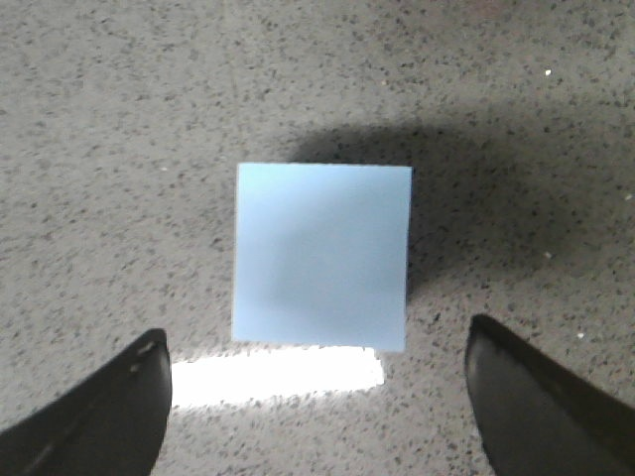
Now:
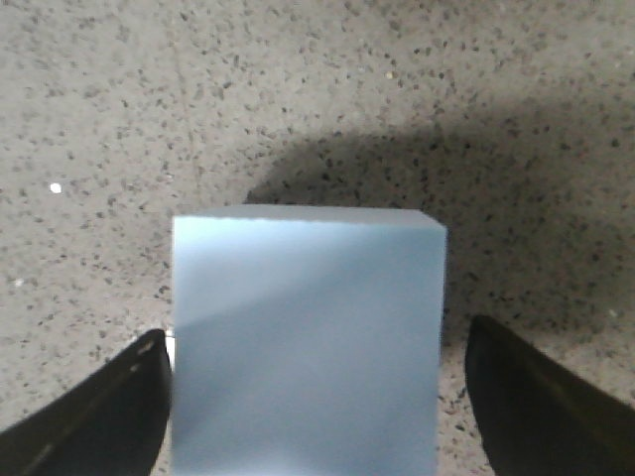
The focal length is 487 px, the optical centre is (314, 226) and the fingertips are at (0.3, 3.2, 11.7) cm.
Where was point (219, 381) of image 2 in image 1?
[265, 267]
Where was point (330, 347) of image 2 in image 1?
[337, 246]
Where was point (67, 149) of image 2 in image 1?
[150, 137]
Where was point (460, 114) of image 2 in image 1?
[435, 110]
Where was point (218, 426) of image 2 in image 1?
[264, 297]
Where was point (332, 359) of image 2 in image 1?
[338, 254]
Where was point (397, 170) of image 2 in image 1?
[389, 150]
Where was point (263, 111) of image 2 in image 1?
[292, 109]
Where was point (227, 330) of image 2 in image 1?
[271, 235]
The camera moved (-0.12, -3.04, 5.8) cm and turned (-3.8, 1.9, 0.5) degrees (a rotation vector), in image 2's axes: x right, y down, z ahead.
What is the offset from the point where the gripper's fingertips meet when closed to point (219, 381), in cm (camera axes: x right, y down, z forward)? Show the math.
In image 1: (265, 267)
Lens distortion: small
With the camera's turn undone = (265, 267) rotated by (3.8, -1.9, -0.5) degrees = (249, 235)
Disparity in y = 235 − 381 = -146 px
Pixels from centre = 235 − 226 = 9 px
Depth = (focal length × move down − pixels from centre × move ahead) ÷ disparity = (487 × (-3.04) − 9 × 5.8) ÷ (-146) = (-1480.48 − 52.2) ÷ (-146) = -1532.68 ÷ (-146) = 10.5 cm
Right of the camera = (x − centre x) × depth ÷ focal length = (219 − 314) × 10.5 ÷ 487 = -2.0 cm
Down from the camera = (y − centre y) × depth ÷ focal length = (381 − 226) × 10.5 ÷ 487 = 3.3 cm
Offset = (right, down, depth) − fingertips = (-2.0, 3.3, 10.5) − (0.3, 3.2, 11.7) = (-2.3, 0.1, -1.2) cm
Between the fingers? maybe
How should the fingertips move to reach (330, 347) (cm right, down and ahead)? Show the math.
In image 1: (337, 246)
Lens distortion: small
With the camera's turn undone = (337, 246) rotated by (3.8, -1.9, -0.5) degrees = (321, 214)
Disparity in y = 214 − 347 = -133 px
Pixels from centre = 214 − 226 = -12 px
Depth = (focal length × move down − pixels from centre × move ahead) ÷ disparity = (487 × (-3.04) − (-12) × 5.8) ÷ (-133) = (-1480.48 − (-69.6)) ÷ (-133) = -1410.88 ÷ (-133) = 10.6 cm
Right of the camera = (x − centre x) × depth ÷ focal length = (330 − 314) × 10.6 ÷ 487 = 0.3 cm
Down from the camera = (y − centre y) × depth ÷ focal length = (347 − 226) × 10.6 ÷ 487 = 2.6 cm
Offset = (right, down, depth) − fingertips = (0.3, 2.6, 10.6) − (0.3, 3.2, 11.7) = (0.0, -0.6, -1.1) cm
Between the fingers? yes
